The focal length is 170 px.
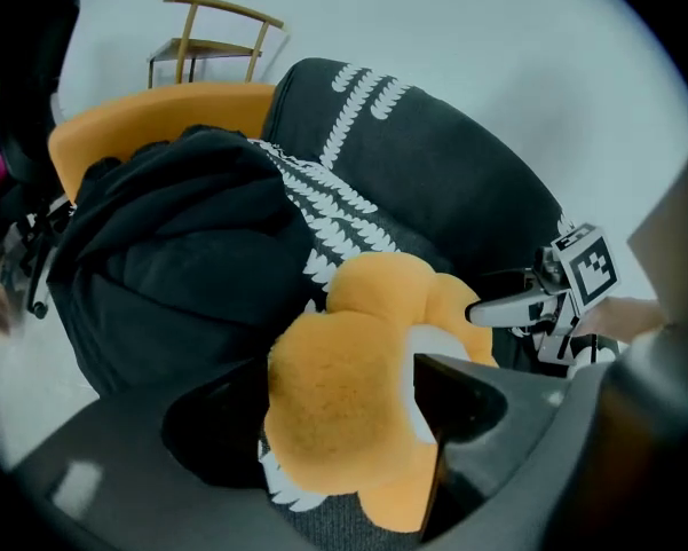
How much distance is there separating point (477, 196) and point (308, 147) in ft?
1.353

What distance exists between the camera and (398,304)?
0.154 metres

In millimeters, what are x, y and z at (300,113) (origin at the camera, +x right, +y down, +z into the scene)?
(-113, -424, 345)

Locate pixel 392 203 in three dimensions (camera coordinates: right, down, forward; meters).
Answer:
(0.107, -0.159, 0.358)

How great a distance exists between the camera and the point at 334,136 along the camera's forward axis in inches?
13.52

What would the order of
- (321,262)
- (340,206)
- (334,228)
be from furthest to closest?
(340,206), (334,228), (321,262)

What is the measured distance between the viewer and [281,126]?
382 mm

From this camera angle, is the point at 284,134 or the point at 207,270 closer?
the point at 207,270

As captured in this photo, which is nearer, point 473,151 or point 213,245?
point 213,245

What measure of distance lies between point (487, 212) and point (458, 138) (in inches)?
6.24

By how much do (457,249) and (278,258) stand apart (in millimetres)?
359

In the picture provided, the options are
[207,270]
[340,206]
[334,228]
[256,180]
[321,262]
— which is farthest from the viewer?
[340,206]

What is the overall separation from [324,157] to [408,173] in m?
0.208

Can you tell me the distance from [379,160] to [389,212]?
0.382ft

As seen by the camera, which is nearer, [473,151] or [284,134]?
[473,151]

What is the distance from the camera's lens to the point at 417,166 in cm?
30.4

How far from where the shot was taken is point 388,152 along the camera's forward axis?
1.034 ft

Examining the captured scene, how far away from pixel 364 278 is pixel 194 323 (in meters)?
0.137

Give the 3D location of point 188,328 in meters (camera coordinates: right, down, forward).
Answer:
(-0.105, 0.036, 0.090)

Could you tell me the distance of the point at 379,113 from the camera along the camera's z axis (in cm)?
28.3

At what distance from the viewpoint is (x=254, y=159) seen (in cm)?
12.3

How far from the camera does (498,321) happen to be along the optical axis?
5.95 inches

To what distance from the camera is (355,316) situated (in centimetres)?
12.7
